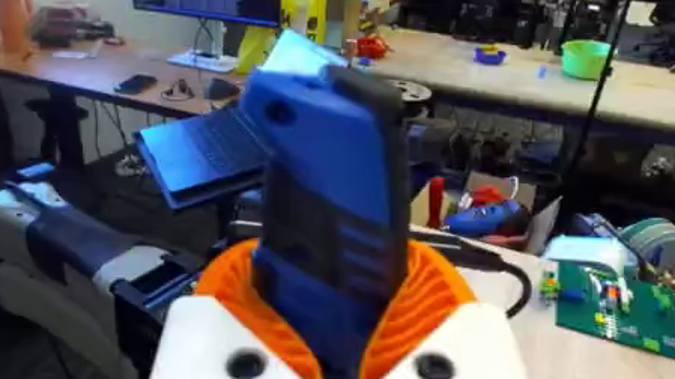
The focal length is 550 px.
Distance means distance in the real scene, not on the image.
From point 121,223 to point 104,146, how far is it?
2.278 feet

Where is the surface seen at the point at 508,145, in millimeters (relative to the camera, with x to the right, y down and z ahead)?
(913, -235, 2972)

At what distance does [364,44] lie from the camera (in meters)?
2.38

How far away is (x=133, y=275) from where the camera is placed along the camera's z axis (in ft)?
1.33

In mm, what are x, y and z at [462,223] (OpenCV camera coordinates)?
(232, 64, 1030)

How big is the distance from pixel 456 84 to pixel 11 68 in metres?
1.58

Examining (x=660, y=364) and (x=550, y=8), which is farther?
(x=550, y=8)

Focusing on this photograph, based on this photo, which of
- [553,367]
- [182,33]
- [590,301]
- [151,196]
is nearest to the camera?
[553,367]

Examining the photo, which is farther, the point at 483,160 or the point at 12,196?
the point at 483,160

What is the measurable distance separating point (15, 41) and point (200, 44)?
2.158ft

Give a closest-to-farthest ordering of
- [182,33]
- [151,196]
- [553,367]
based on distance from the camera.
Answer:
[553,367]
[151,196]
[182,33]

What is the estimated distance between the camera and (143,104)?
1.66 meters

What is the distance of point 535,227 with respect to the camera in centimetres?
110.9

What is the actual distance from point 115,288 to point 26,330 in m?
1.79

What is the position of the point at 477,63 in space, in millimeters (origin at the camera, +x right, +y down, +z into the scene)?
(617, -555, 2476)

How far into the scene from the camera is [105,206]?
2637mm

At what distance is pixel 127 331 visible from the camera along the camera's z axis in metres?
0.40

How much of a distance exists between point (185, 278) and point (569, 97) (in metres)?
2.02

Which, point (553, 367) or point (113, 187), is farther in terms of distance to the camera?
point (113, 187)

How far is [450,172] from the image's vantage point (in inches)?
111.60

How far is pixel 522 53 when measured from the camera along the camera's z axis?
2735 mm

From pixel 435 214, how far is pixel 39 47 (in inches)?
69.27

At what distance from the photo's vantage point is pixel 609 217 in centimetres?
219.9
